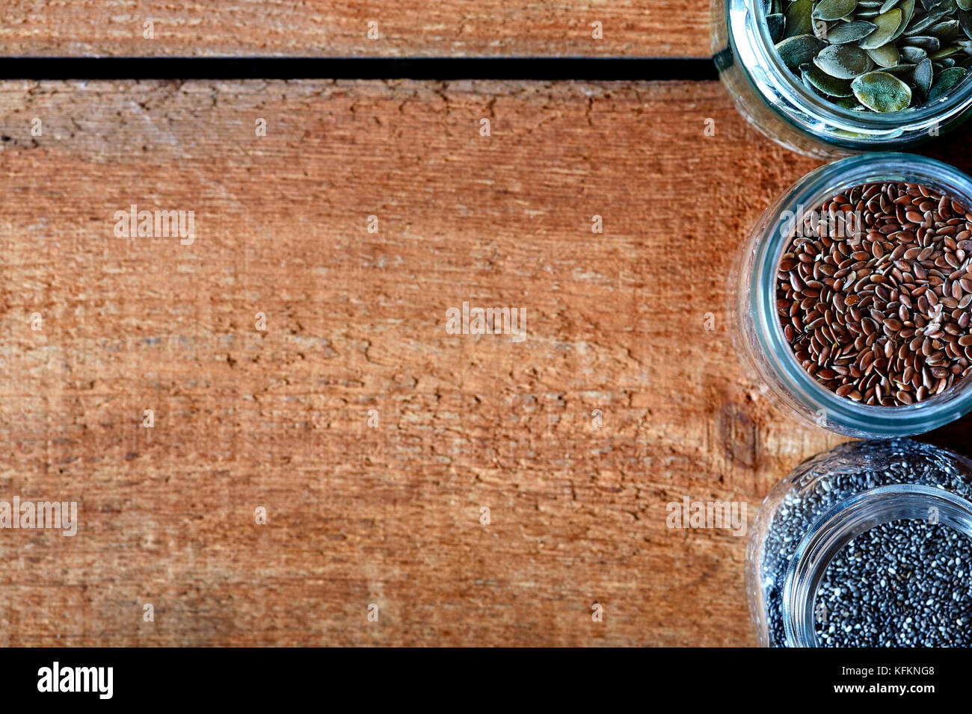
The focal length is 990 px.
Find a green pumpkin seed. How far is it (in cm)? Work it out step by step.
Position in the image: (844, 61)
Opposite edges: (813, 58), (873, 63)
Span in pixels = sqrt((873 - 813)^2 + (63 - 58)^2) = 60 px
Real span ≈ 1.2 cm
Depth = focal length * real span / span in pixels = 990 * 1.2 / 60 = 19.8 cm
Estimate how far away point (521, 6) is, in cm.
23.3
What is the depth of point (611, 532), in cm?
23.7
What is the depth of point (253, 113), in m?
0.23
